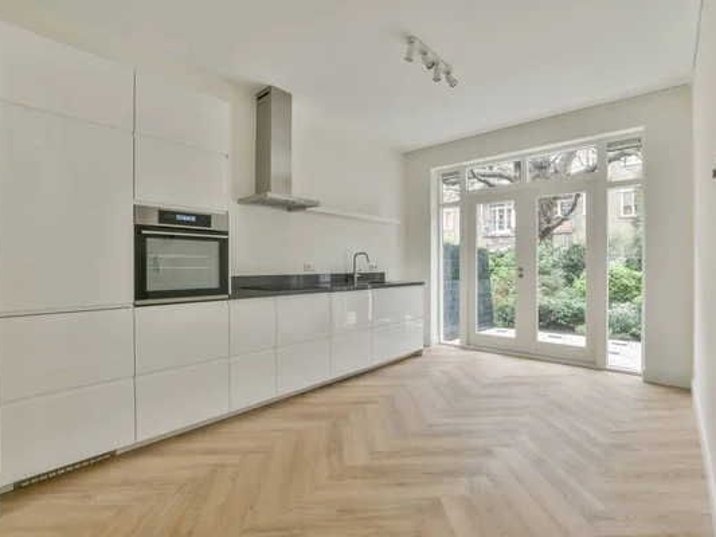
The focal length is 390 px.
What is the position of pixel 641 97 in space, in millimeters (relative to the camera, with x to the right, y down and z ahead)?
(2704, -1636, 3775)

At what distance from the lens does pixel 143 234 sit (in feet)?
7.70

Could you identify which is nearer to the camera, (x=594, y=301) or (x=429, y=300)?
(x=594, y=301)

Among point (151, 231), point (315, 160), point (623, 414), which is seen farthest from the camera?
point (315, 160)

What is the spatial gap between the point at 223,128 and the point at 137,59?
34.7 inches

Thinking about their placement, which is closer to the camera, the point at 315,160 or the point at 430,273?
the point at 315,160

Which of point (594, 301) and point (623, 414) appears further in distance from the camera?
point (594, 301)

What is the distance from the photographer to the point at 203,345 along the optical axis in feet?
8.61

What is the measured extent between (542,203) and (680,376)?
2137 mm

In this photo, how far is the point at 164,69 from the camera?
9.97 ft

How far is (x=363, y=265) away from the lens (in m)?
4.91

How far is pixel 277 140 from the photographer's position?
11.8 feet

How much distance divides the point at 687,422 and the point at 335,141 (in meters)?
4.06

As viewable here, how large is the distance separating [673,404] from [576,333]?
124cm

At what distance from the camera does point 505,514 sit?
1781 mm

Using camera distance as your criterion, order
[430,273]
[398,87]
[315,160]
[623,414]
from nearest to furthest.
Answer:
[623,414] < [398,87] < [315,160] < [430,273]

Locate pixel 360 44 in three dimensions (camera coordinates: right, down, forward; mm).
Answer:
(17, -1635, 2856)

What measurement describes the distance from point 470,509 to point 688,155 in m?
3.66

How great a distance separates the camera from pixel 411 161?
5.57 meters

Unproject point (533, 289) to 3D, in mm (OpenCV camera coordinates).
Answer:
(2037, 241, 4565)

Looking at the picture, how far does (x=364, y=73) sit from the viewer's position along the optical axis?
3.28 meters

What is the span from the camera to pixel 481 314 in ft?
16.5

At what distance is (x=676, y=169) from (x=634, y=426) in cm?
238
